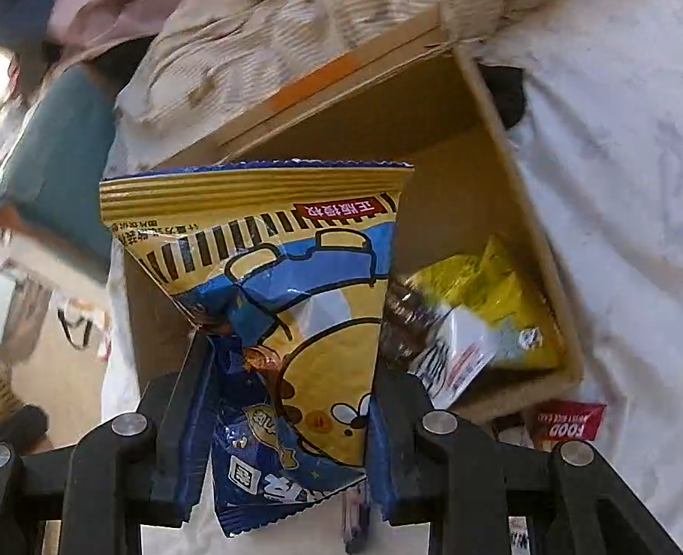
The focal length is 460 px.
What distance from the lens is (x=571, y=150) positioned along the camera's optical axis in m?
0.306

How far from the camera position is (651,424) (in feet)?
0.679

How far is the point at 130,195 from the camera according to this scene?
0.297ft

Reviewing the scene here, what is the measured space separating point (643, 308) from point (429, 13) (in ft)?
0.983

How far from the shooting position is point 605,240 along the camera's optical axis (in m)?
0.271

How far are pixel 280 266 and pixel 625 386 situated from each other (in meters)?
0.229

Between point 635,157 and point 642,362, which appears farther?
point 635,157

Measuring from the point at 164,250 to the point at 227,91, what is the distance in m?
0.611

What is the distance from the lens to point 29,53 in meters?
0.756

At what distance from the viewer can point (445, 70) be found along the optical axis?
0.767ft

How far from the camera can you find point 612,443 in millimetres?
217

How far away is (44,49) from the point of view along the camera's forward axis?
759 mm

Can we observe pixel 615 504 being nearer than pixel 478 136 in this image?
Yes

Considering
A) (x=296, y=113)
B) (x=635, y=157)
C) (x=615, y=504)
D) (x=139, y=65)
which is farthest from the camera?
(x=139, y=65)

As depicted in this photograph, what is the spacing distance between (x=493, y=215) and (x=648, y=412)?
16.5 centimetres

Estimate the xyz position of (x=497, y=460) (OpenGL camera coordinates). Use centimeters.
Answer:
(2.6, -3.1, -7.0)

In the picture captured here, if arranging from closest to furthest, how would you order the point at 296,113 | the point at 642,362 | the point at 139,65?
the point at 642,362 → the point at 296,113 → the point at 139,65

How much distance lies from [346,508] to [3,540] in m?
0.273

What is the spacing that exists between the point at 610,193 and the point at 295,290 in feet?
0.894

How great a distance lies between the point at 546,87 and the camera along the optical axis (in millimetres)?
339

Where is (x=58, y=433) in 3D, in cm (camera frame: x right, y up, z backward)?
(-102.2, -62.1, -142.4)

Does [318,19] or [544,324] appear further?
[318,19]

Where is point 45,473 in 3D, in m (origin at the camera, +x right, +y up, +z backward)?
(-0.049, -0.036, -0.062)
